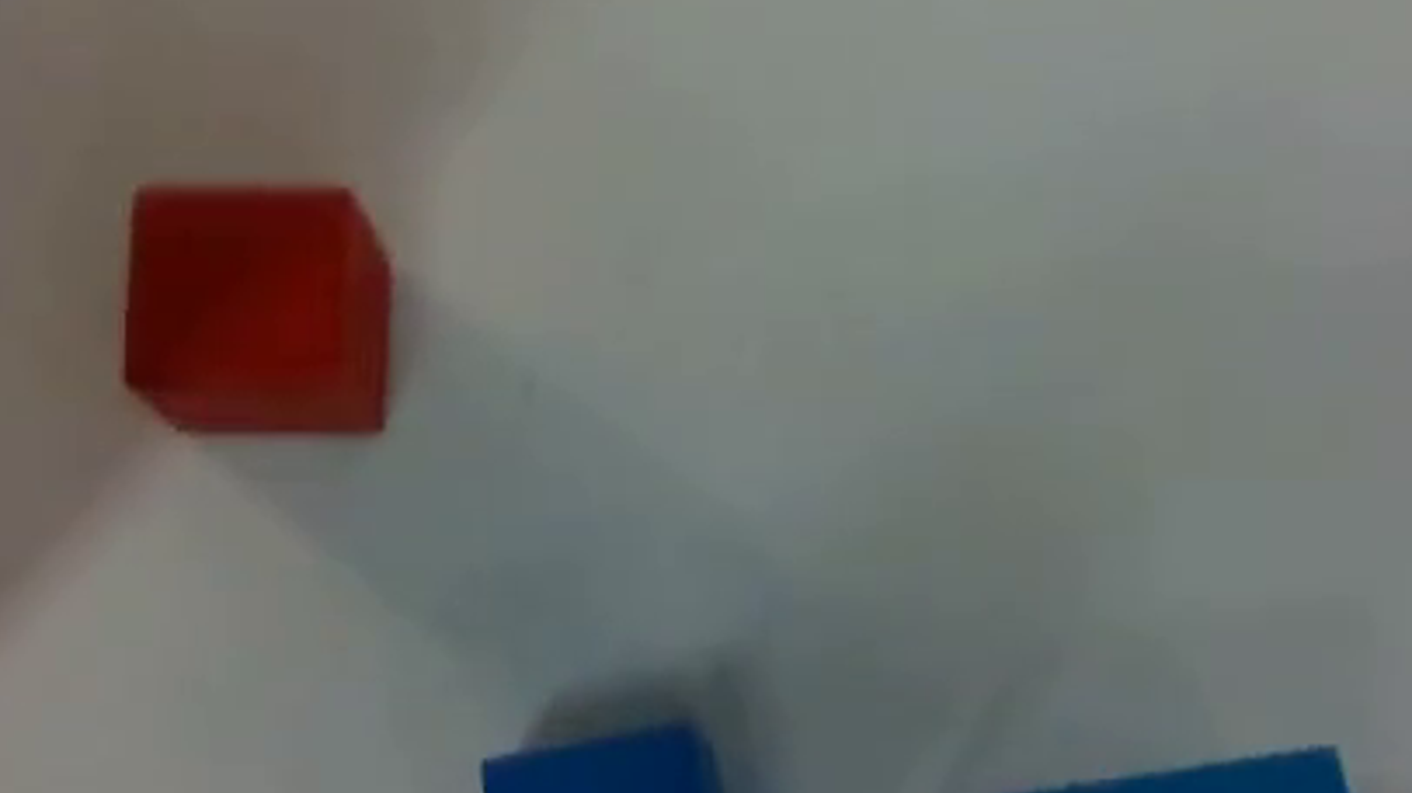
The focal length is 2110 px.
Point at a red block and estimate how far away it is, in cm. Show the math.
Position in the image: (259, 321)
Opposite edges: (130, 311), (391, 311)
Size in the image = 391 - 130 = 261 px
Actual size ≈ 3.6 cm
Distance from the camera = focal length · actual size / size in the image = 2110 · 3.6 / 261 = 29.1 cm
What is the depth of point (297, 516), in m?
0.31
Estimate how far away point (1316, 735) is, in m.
0.30
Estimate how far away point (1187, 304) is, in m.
0.31
